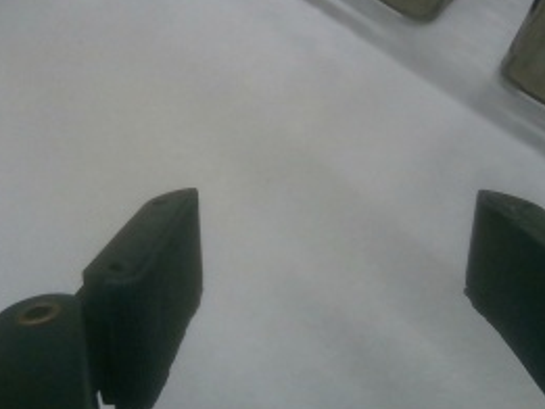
Camera-to-spot at (107, 38) range? Tell me briefly. -> Looks like 9.4 inches.
Where along the depth axis is the spot at (512, 99), counting from the camera? Tell me briefly. -> Maybe 7.9 inches.
How far is the spot at (107, 38) located from the spot at (479, 94)? Tell me briefly. -> It's about 7.4 inches.
Please tell me the depth of the spot at (353, 307) as seen from the camera. Tell me briefly. -> Somewhere near 7.0 inches.
how far between the spot at (318, 241) and the spot at (353, 307)
Tell me briefly. -> Somewhere around 1.2 inches.
Depth estimate for the spot at (270, 226), please. Tell me briefly. -> Looks like 7.6 inches.
Guess how far the spot at (479, 94) is from the lens. Tell me briefly. -> Its depth is about 8.0 inches.
How far is the spot at (209, 220) from me, looking through this camera? Tell me briefly. -> It's roughly 7.8 inches from the lens.
